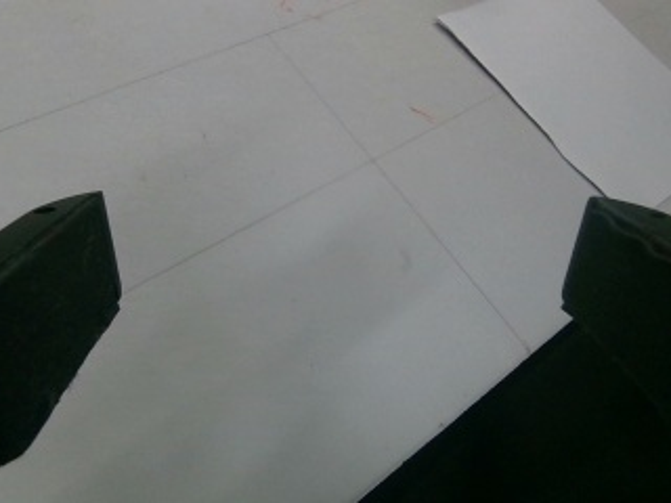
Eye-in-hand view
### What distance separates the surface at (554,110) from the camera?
Estimated at 250 mm.

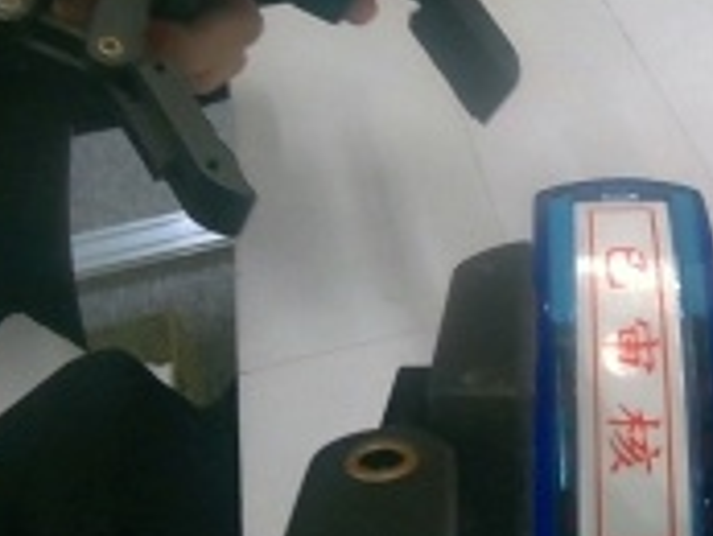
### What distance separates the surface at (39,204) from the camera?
Estimated at 442 mm.

